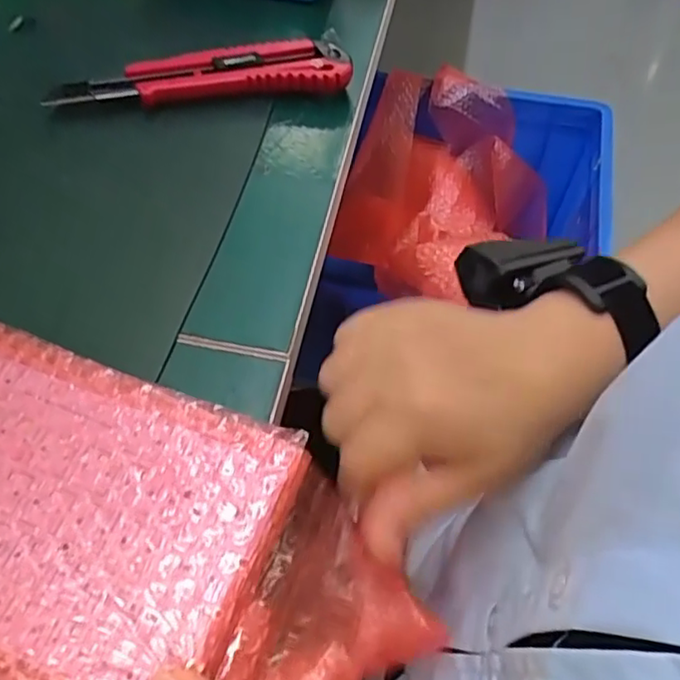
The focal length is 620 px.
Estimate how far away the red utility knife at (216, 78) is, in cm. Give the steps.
Opposite edges: (48, 92), (352, 71)
Physical size across the view ≈ 18.8 cm
Size in the image = √((352 − 48)² + (92 − 71)²) = 305 px
Depth = focal length × physical size / size in the image = 620 × 18.8 / 305 = 38.2 cm
